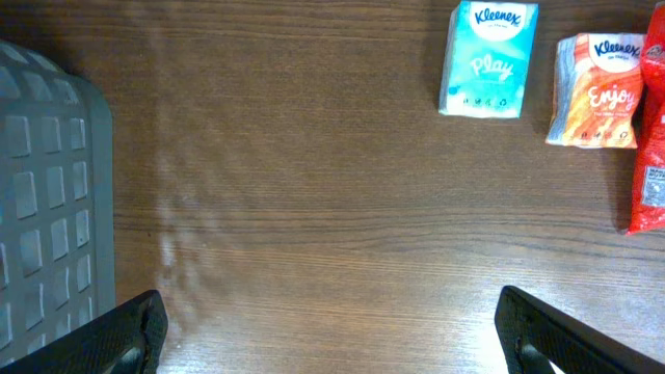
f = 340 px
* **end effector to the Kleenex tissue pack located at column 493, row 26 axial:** 0.18 m
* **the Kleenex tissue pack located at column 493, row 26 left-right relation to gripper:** right
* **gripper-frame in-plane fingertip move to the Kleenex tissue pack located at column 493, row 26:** right: 0.11 m, then up: 0.07 m
